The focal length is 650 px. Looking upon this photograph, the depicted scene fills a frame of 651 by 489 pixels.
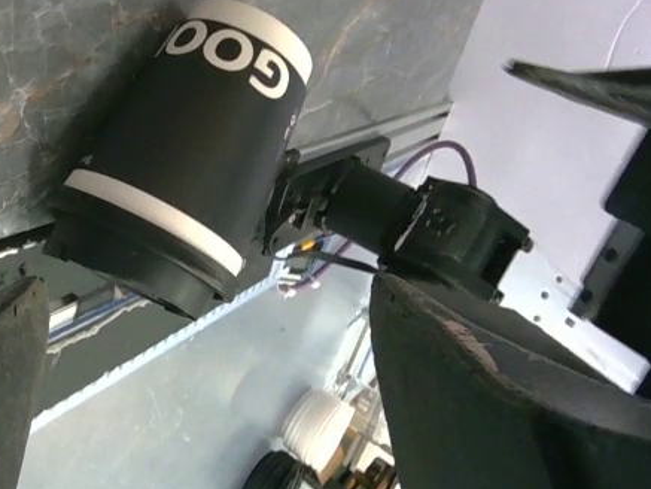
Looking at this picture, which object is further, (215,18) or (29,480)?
(29,480)

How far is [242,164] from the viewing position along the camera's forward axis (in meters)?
0.249

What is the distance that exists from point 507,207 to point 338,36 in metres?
0.437

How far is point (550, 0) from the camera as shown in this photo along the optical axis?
28.47 inches

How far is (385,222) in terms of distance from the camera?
51.4 cm

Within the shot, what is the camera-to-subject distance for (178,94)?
0.798 feet

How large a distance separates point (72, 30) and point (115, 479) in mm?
348

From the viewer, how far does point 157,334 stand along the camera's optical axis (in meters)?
0.408

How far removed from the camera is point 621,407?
8.4cm

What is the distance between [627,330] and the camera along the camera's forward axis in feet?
0.899

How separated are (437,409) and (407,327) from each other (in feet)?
0.062

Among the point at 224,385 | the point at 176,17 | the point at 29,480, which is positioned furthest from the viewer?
the point at 224,385

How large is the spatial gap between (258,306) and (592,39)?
460 mm

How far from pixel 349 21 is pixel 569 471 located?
0.413m

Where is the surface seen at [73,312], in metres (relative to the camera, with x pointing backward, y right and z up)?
(-0.318, -0.130, -0.035)

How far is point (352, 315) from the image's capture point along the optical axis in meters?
0.865

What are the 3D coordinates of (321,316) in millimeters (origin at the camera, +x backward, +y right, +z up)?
(-739, -8, -80)

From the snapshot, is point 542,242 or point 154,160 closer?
point 154,160

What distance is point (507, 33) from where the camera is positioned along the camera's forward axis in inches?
29.58

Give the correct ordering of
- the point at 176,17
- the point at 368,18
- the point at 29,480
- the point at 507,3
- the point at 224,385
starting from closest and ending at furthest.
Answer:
the point at 176,17 < the point at 29,480 < the point at 368,18 < the point at 224,385 < the point at 507,3

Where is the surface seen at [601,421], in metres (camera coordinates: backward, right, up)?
(-0.076, 0.029, -0.019)

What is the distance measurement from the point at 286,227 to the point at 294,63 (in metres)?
0.236

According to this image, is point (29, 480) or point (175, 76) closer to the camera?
point (175, 76)
